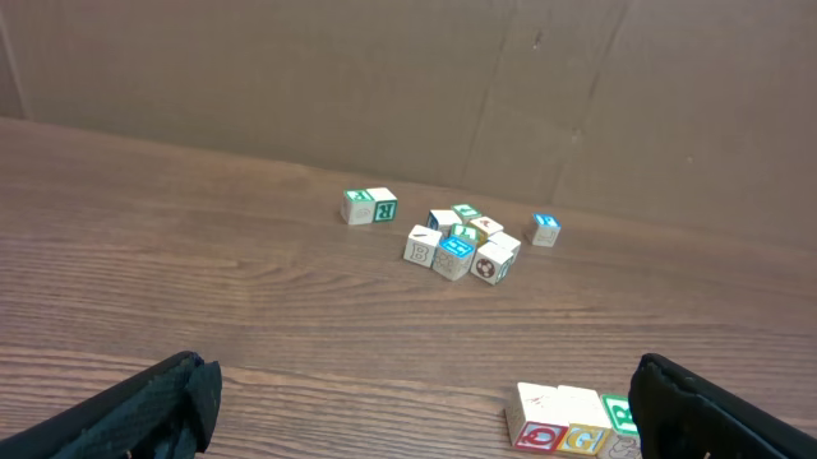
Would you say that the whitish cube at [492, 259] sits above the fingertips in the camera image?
Yes.

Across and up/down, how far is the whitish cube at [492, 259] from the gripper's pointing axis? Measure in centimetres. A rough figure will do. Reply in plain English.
The alignment correction needed for the whitish cube at [492, 259] in gripper coordinates is 8 centimetres to the right and 14 centimetres down.

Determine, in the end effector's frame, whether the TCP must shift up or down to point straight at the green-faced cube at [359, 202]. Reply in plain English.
In the end effector's frame, pointing straight at the green-faced cube at [359, 202] requires the gripper to move down.

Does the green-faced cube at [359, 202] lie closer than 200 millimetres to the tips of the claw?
no

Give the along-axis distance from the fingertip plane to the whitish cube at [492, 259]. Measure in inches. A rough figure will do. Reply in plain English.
The axial distance from the jaws to the whitish cube at [492, 259] is 12 inches.

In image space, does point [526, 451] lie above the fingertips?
No.

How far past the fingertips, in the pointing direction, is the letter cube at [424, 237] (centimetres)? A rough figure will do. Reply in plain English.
Ignoring sideways offset, the letter cube at [424, 237] is ahead of the fingertips along the gripper's axis by 32 centimetres.

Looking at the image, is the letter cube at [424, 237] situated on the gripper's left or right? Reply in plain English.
To center on the letter cube at [424, 237], the arm must translate right.

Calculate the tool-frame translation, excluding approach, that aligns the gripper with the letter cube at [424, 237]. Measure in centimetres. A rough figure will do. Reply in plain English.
The sideways and vertical offset from the gripper's axis to the letter cube at [424, 237] is 1 centimetre to the right and 13 centimetres down.

